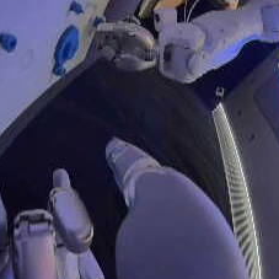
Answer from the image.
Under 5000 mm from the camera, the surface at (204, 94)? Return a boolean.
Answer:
true
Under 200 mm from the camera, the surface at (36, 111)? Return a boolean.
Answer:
false
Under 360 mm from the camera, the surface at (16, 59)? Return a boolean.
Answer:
true
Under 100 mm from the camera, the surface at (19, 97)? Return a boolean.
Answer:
false
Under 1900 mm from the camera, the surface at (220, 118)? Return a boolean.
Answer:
false
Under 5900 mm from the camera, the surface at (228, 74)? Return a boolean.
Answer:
true
